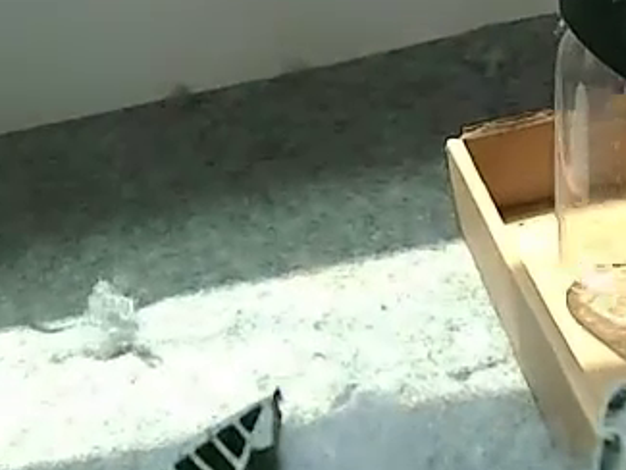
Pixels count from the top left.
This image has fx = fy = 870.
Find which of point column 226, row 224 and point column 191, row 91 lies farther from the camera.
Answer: point column 191, row 91
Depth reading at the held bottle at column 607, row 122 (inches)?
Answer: 10
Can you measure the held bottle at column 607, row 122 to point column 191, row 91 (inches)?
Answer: 10
